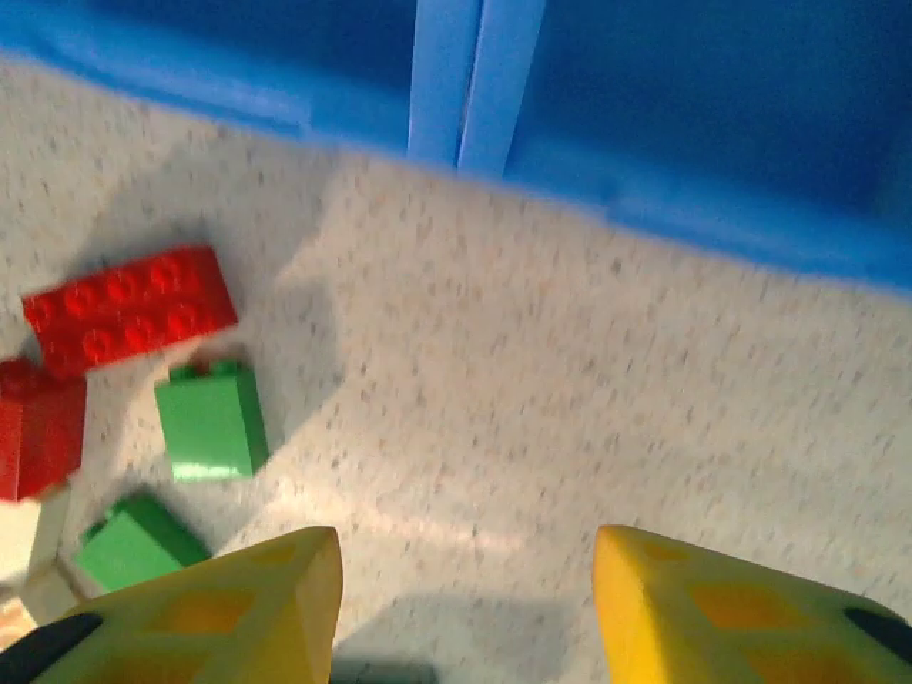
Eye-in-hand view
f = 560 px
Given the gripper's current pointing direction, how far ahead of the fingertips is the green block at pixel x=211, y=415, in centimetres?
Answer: roughly 10.1 cm
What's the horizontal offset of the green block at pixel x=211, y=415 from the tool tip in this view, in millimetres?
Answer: 91 mm left
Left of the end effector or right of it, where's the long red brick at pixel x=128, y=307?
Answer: left
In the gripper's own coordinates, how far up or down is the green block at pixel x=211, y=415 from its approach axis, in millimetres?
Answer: 38 mm down
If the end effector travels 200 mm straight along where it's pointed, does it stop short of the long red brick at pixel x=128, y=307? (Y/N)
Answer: N
